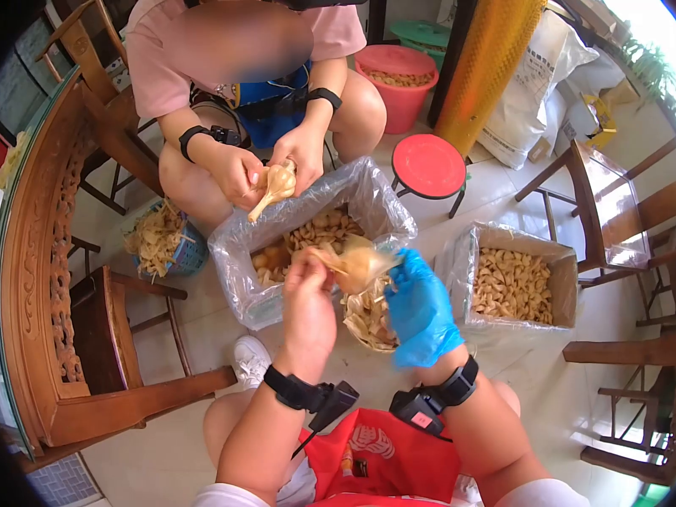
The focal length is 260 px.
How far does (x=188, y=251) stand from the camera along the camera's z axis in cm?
72.9

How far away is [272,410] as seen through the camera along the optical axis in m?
0.24

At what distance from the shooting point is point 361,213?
26.45 inches

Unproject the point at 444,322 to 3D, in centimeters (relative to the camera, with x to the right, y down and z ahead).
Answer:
(10.9, 7.2, 24.5)

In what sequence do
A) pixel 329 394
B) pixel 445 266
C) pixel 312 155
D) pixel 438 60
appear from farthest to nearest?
pixel 438 60
pixel 445 266
pixel 312 155
pixel 329 394

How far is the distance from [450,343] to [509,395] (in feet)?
0.70

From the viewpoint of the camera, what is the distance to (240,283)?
1.843 ft

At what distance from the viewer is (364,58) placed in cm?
73.7

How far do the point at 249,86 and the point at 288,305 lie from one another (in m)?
0.46

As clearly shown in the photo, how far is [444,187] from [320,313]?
55.3 cm

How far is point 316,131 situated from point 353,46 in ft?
0.69

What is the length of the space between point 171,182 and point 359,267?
0.41 meters

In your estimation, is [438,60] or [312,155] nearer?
[312,155]

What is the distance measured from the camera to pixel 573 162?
1.640 ft

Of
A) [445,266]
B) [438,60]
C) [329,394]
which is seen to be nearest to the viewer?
[329,394]

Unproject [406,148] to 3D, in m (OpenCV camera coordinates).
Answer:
(0.199, -0.309, 0.701)

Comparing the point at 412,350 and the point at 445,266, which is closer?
the point at 412,350

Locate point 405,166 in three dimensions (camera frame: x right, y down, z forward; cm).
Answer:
(18.7, -24.5, 68.2)

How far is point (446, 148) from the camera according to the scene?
686 mm

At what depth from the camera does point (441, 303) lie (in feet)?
0.85

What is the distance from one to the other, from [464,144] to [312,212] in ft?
1.94

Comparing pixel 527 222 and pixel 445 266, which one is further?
pixel 527 222

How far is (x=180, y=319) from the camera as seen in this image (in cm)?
77.5
